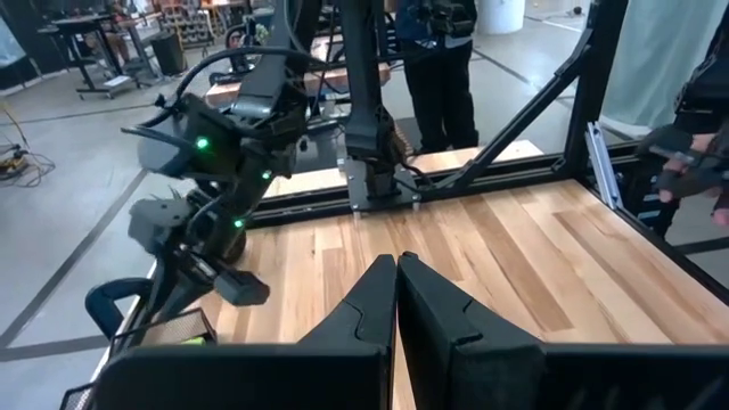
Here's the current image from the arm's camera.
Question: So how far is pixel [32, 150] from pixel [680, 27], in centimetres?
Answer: Roughly 535.8 cm in a straight line.

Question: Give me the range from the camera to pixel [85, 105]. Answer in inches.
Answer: It's 185.1 in away.

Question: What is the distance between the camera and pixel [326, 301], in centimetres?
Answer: That's 50.9 cm.

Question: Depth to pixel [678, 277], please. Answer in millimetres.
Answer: Depth: 473 mm.

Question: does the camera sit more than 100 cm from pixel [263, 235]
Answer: Nope.

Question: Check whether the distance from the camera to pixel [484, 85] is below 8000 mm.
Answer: Yep.

